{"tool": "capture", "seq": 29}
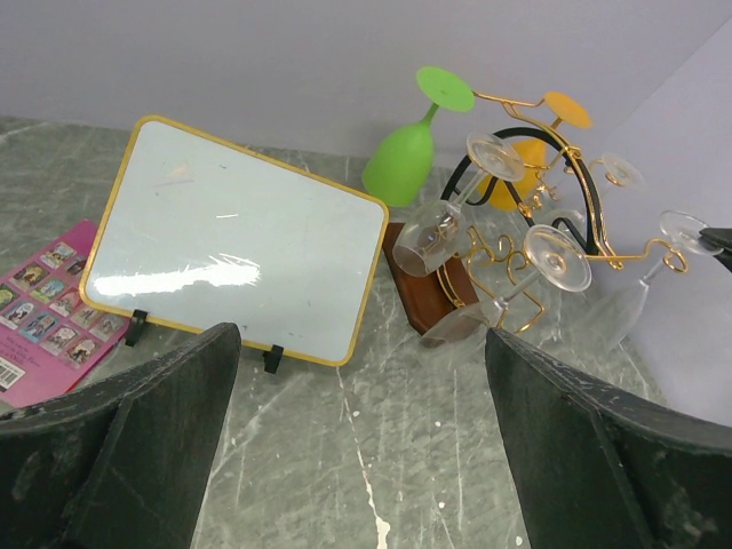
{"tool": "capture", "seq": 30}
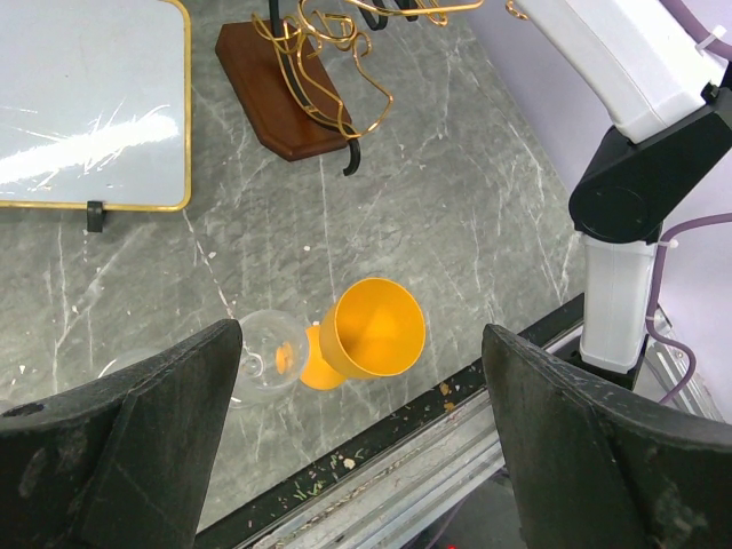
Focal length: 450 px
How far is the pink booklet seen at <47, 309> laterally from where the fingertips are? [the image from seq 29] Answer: Left 13.0 inches
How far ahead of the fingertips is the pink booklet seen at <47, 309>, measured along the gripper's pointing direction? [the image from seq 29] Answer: 7.2 inches
